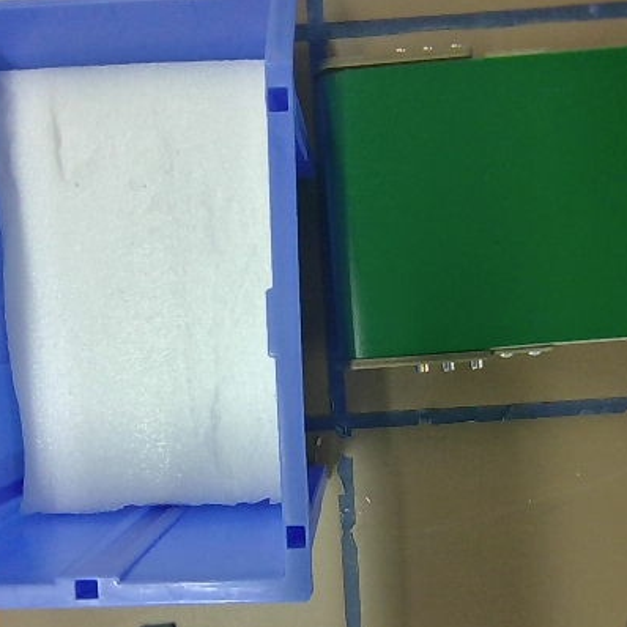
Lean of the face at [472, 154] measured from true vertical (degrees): 87 deg
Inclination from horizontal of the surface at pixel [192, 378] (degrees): 4 deg
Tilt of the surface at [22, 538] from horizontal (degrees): 88 deg
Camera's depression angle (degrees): 84 deg
